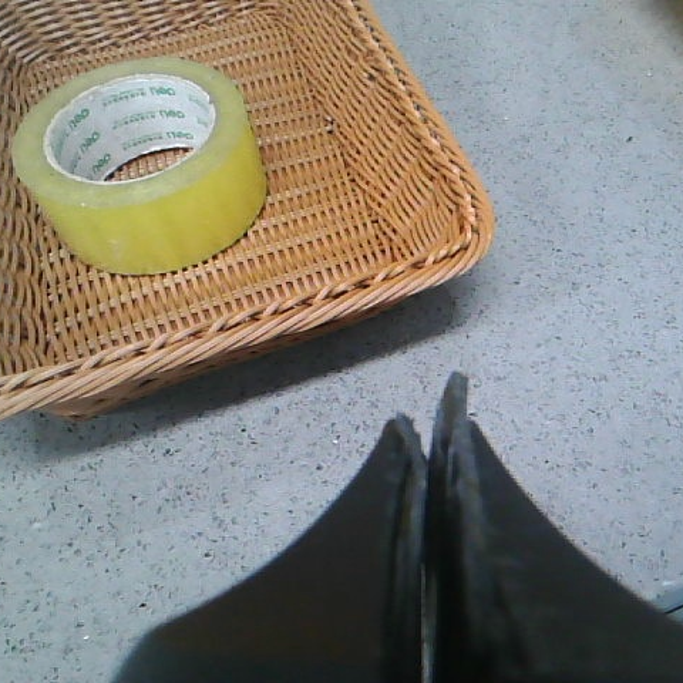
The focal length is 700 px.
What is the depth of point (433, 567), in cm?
10.1
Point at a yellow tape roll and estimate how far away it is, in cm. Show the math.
Position in the image: (162, 221)
Edges: (37, 201), (251, 132)
Size in pixels = √((251 − 37)² + (201 − 132)²) = 225 px
Physical size ≈ 10.1 cm
Distance from the camera = focal length × physical size / size in pixels = 700 × 10.1 / 225 = 31.4 cm
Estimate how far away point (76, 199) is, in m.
0.315
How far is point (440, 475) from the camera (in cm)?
10.7
